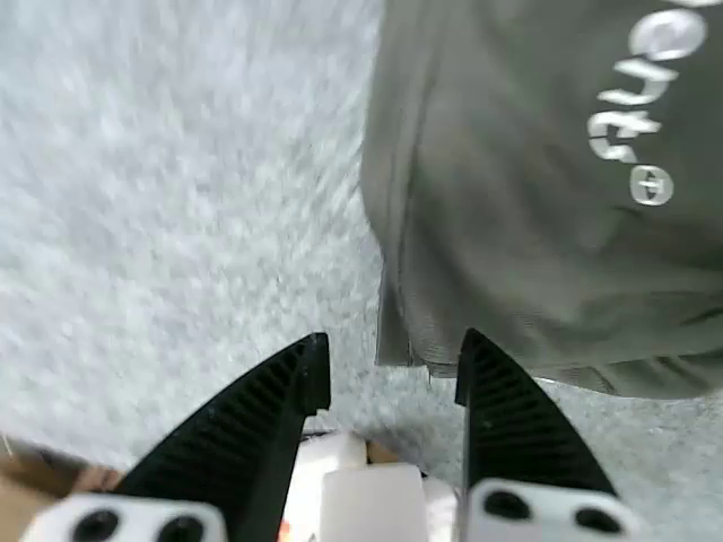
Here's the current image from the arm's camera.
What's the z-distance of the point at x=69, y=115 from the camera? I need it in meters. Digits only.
0.150

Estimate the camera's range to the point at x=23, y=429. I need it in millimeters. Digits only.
219

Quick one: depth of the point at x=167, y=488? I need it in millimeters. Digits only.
80

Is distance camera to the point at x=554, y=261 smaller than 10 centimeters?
no

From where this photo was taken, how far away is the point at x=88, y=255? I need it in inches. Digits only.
6.9

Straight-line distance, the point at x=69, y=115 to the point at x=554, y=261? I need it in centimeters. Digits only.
15.2

